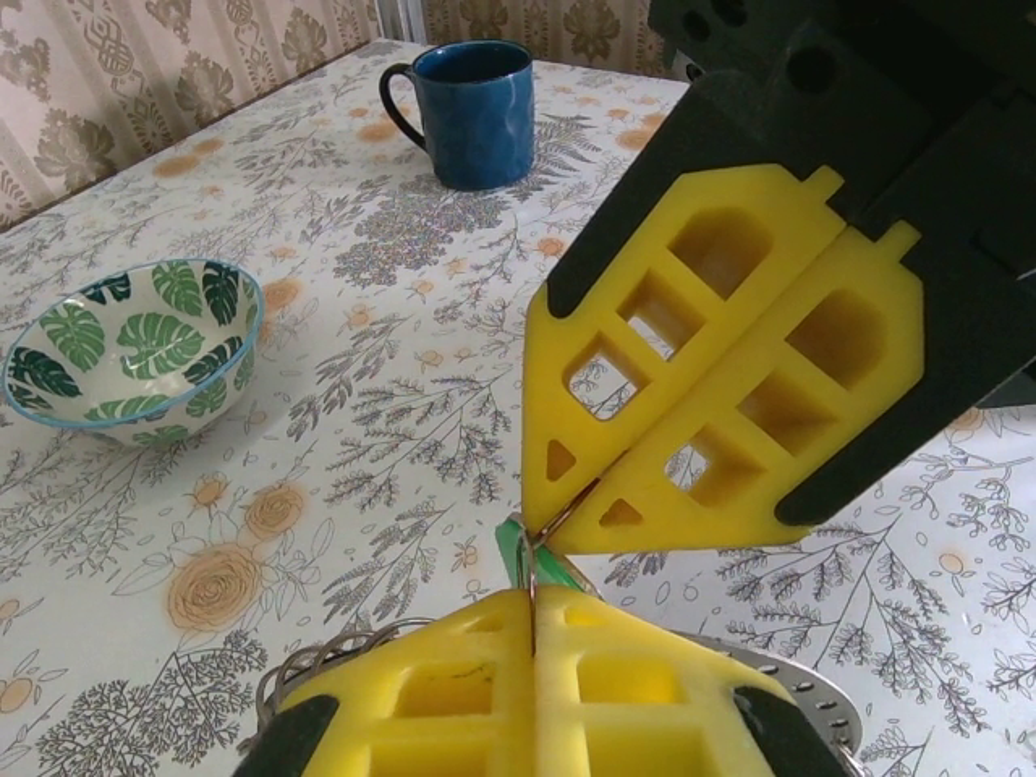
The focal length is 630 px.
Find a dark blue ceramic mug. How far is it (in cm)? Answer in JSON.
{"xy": [473, 84], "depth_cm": 42.5}
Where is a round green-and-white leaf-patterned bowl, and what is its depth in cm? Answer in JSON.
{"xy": [141, 356], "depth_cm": 35.5}
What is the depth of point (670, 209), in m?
0.082
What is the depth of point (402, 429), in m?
0.329
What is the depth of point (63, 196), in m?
0.538
